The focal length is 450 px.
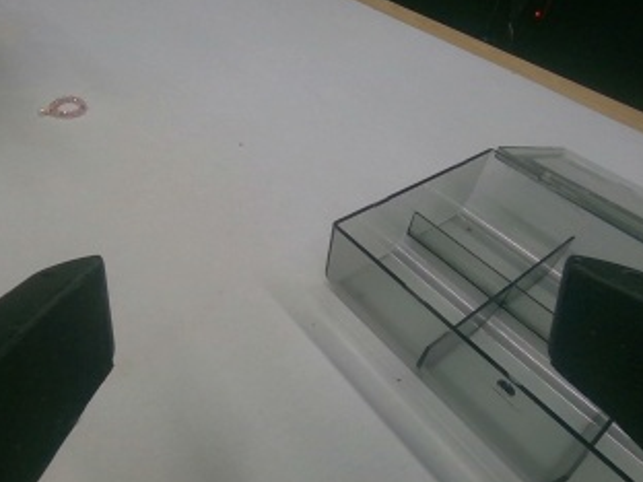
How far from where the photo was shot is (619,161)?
0.366 metres

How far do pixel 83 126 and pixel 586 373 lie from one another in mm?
324

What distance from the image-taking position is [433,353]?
180mm

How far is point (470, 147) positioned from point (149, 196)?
239mm

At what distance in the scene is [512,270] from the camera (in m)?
0.258

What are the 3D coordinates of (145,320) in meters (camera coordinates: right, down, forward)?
(-0.081, 0.037, 0.199)

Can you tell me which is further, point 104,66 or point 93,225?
point 104,66

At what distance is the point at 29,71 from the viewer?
0.349 metres

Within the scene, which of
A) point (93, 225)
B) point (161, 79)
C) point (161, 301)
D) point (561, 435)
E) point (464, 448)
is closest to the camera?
point (561, 435)

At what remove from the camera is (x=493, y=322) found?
226mm

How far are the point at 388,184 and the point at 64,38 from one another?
344mm

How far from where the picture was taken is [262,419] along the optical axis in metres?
0.176

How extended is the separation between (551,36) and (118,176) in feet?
6.966

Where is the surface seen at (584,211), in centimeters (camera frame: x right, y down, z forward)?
(13.3, -1.5, 24.1)

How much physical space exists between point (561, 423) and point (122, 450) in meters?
0.149

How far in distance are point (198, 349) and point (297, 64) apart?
318mm

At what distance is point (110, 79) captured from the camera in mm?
358

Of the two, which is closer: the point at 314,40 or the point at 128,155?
the point at 128,155

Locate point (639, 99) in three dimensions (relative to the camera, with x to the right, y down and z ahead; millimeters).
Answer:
(1169, -523, 1763)

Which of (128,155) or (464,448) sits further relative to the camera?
(128,155)

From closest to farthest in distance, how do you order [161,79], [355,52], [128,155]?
[128,155]
[161,79]
[355,52]

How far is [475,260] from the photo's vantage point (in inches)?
10.12

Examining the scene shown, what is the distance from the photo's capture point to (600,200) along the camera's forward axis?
0.240 m
